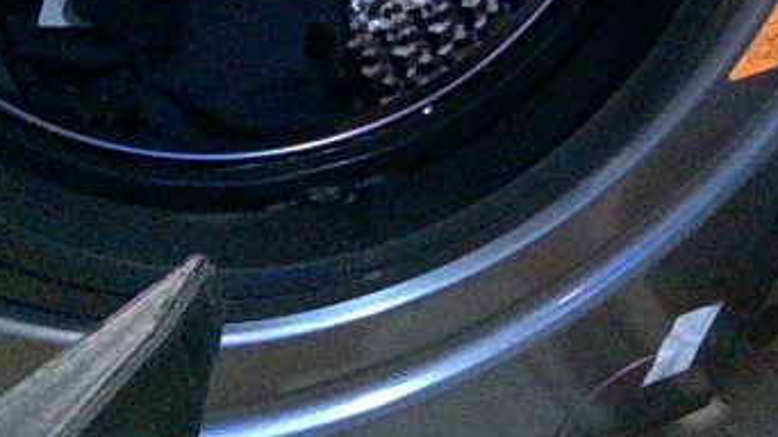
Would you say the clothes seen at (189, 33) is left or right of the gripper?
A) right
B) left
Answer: B)
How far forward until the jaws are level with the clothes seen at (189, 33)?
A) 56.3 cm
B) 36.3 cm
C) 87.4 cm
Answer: B)
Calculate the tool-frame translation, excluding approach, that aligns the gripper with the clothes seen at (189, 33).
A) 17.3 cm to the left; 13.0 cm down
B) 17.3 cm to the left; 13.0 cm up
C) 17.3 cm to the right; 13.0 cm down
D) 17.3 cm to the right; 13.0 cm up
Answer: A)
